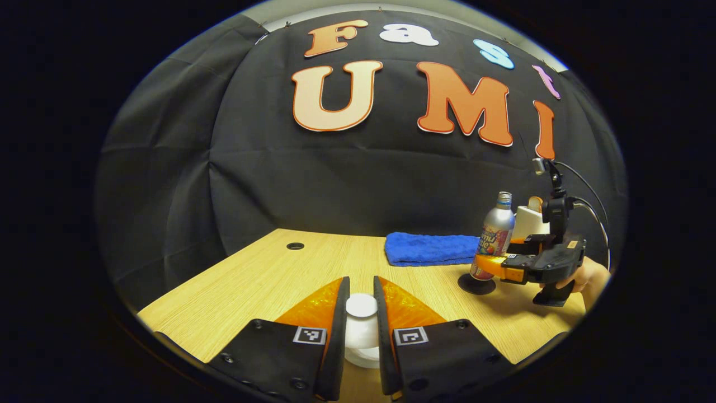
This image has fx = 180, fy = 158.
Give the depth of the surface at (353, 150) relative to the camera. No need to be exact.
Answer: The surface at (353, 150) sits about 21 in away.
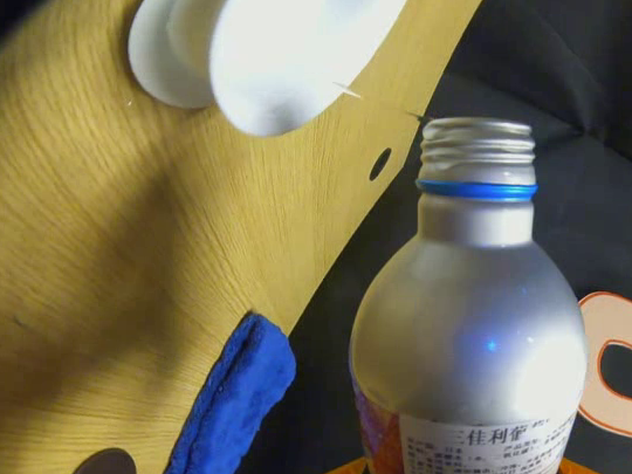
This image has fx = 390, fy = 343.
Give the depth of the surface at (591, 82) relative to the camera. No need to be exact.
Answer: The surface at (591, 82) sits about 23 in away.
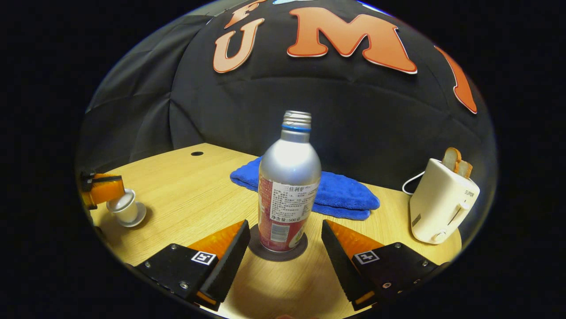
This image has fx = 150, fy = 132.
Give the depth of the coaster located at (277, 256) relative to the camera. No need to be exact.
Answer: The coaster located at (277, 256) sits about 5 in away.
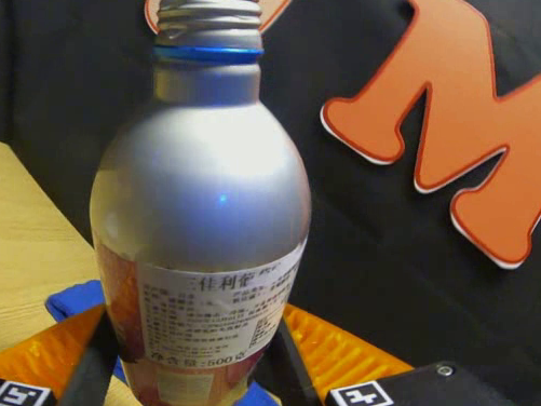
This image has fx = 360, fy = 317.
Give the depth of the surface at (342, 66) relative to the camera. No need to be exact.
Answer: The surface at (342, 66) sits about 15 in away.
